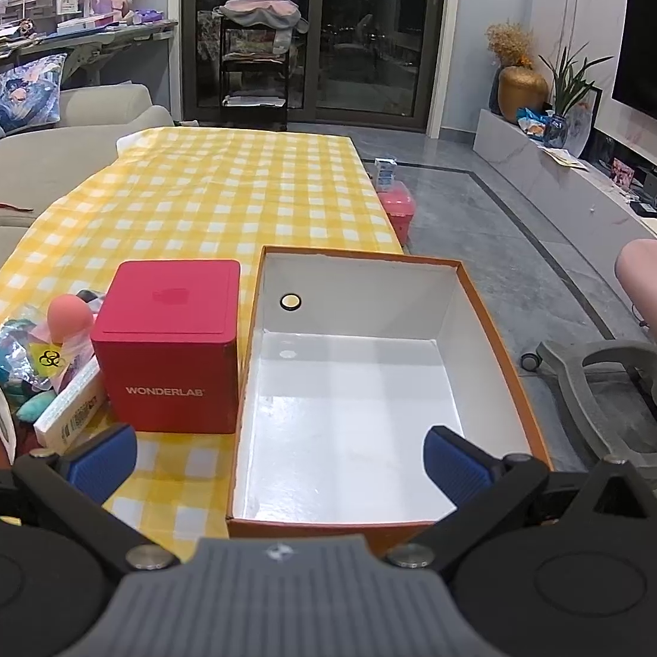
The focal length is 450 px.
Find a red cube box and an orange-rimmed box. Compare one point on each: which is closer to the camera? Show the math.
Red cube box: pixel (164, 328), depth ≈ 34.2 cm
Orange-rimmed box: pixel (369, 349), depth ≈ 50.3 cm
Comparison: 34.2 < 50.3
Closer: red cube box
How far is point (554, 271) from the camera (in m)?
1.47
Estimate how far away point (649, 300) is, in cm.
67.1
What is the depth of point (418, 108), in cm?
273.2
